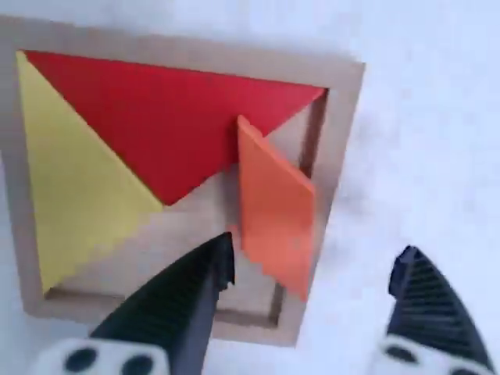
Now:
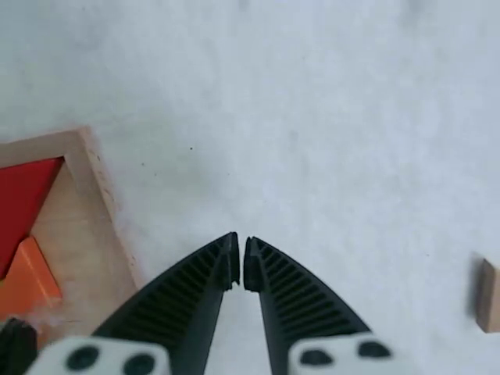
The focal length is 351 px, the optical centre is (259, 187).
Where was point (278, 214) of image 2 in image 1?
out of view
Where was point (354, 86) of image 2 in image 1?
out of view
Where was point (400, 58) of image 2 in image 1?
out of view
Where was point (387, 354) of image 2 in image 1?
on the gripper
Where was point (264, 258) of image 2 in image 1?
on the gripper
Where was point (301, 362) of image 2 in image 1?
on the gripper
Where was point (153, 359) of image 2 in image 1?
on the gripper
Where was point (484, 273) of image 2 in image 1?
out of view
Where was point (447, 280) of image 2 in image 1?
out of view
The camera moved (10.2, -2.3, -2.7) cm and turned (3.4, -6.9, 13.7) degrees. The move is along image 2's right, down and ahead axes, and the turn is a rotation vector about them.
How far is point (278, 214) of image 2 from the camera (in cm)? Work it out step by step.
Same point in image 1: out of view, so can't triangulate
Depth ≈ 15.0 cm
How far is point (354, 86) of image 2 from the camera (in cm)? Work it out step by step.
Same point in image 1: out of view, so can't triangulate
Depth ≈ 12.9 cm
